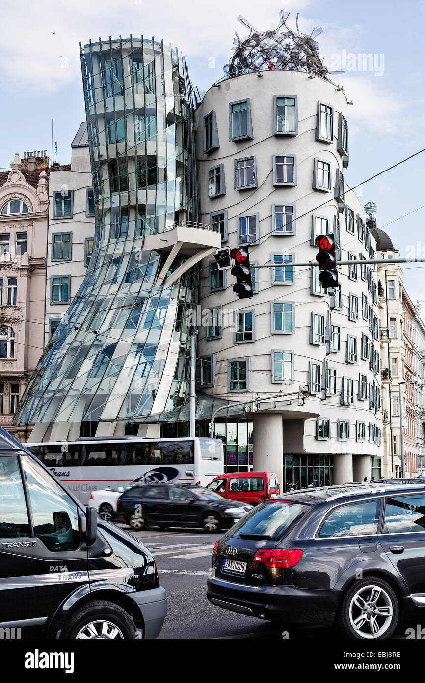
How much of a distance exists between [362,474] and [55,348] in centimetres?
2585

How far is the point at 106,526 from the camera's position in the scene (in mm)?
6422

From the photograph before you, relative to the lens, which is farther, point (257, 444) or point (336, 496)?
point (257, 444)

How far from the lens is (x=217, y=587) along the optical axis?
7504mm

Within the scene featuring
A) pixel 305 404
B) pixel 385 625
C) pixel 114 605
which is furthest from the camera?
pixel 305 404

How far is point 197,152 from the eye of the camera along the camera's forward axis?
4909 centimetres

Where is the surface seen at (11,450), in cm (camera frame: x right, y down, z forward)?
(-158, 85, 570)

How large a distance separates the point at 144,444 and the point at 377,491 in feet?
78.8

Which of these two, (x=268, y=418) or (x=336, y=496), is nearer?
(x=336, y=496)

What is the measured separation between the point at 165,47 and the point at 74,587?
45.3m

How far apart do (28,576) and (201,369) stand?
40.6 meters

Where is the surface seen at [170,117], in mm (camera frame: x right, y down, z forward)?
(-2665, -14064, 45750)

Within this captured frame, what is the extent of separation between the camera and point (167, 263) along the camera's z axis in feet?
145

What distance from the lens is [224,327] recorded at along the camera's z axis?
45500 millimetres

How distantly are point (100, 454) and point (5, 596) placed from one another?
27.0 metres

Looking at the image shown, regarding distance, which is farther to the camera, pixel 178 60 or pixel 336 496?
pixel 178 60

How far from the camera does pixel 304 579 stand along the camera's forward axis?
666 cm

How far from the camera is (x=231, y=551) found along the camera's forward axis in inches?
295

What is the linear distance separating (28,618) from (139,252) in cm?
4050

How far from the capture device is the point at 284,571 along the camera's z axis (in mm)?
6738

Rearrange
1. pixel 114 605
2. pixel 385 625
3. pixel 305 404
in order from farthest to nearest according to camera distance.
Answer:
pixel 305 404 > pixel 385 625 > pixel 114 605

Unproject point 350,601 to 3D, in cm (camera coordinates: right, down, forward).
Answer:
(126, 237, 665)

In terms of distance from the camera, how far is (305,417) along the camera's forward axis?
45906mm
